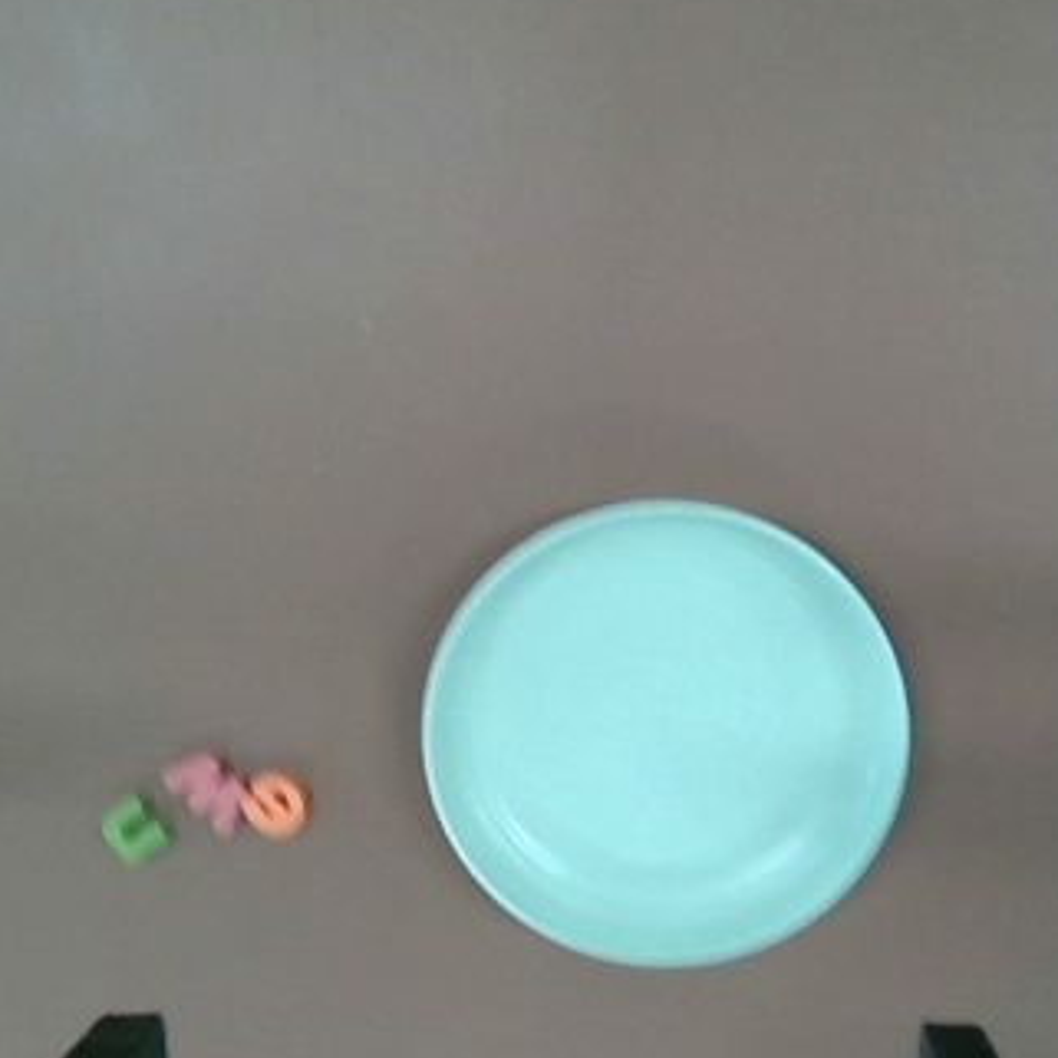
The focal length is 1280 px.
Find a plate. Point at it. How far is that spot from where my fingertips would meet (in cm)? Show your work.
Where the fingertips would meet: pixel (553, 1053), depth ~ 16.4 cm
Plate: pixel (664, 697), depth ~ 53.7 cm
Ahead = object depth - fingertip depth = 53.7 - 16.4 = 37.3 cm
Right of the fingertips ~ 2.2 cm
Down from the fingertips ~ -1.4 cm
Straight-line distance = sqrt(ahead**2 + right**2 + down**2) = sqrt(37.3**2 + 2.2**2 + (-1.4)**2) = 37.4 cm
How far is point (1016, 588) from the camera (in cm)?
52.8
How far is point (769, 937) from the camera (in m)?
0.543
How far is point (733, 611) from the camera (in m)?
0.526
